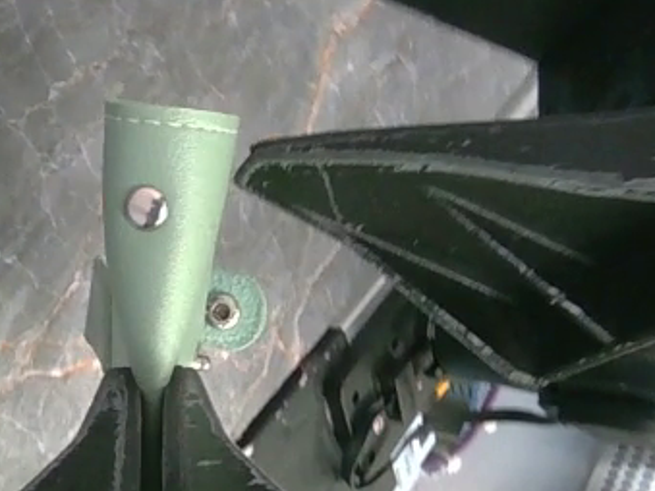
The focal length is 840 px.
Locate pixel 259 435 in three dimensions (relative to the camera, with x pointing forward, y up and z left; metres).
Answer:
(0.348, -0.080, 0.029)

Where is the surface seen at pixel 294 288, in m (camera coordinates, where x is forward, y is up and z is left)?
(0.357, -0.019, 0.015)

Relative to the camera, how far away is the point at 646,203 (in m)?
0.164

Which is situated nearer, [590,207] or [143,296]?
[143,296]

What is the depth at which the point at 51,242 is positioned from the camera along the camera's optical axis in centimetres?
24.1

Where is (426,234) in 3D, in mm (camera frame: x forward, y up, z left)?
(182, 2, -19)

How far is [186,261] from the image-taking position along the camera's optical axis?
0.421 feet

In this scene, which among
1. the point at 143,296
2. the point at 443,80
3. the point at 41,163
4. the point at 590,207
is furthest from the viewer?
the point at 443,80

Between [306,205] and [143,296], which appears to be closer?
[143,296]

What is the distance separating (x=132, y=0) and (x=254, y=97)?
0.071 meters

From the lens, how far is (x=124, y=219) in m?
0.125

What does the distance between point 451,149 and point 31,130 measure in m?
0.128

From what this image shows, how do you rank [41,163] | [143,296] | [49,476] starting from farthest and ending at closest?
[41,163] > [143,296] > [49,476]

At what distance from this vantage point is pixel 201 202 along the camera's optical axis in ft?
0.422

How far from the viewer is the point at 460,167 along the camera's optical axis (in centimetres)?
16.1

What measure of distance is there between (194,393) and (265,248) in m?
0.212

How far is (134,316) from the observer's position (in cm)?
12.6

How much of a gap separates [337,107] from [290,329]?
3.85 inches

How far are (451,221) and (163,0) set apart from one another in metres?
0.145

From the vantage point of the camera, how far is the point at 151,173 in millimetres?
125

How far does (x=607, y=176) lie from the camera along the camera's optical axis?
152 mm

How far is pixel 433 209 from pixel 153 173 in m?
0.068
